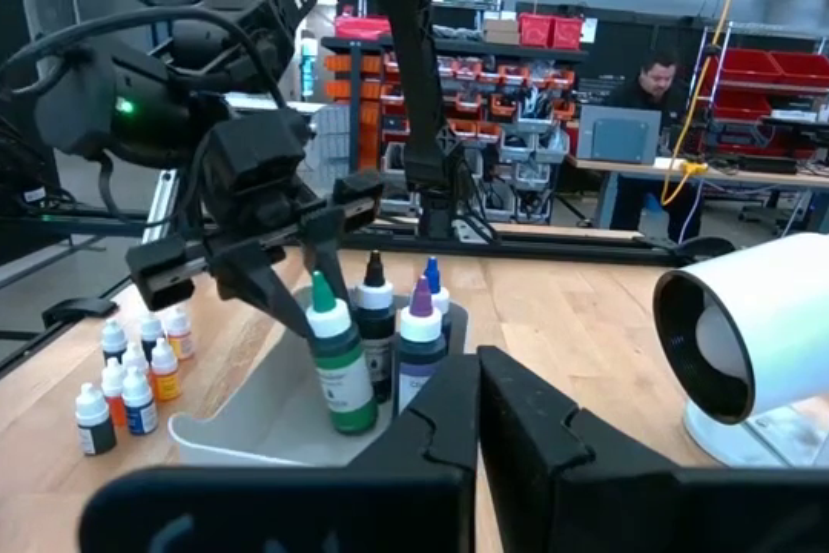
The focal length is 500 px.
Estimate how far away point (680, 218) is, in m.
2.54
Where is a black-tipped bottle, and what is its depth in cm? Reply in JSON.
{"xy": [375, 292], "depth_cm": 34.9}
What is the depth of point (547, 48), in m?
2.08
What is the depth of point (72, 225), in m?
0.71
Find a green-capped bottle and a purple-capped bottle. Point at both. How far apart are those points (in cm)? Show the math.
Green-capped bottle: pixel (335, 344), depth ≈ 31.4 cm
Purple-capped bottle: pixel (422, 343), depth ≈ 31.7 cm
Gap in the image plane ≈ 5.5 cm
Depth gap = 31.7 − 31.4 = 0.3 cm
Straight-line distance = √(gap in the image plane² + depth gap²) = √(5.5² + 0.3²) = 5.5 cm
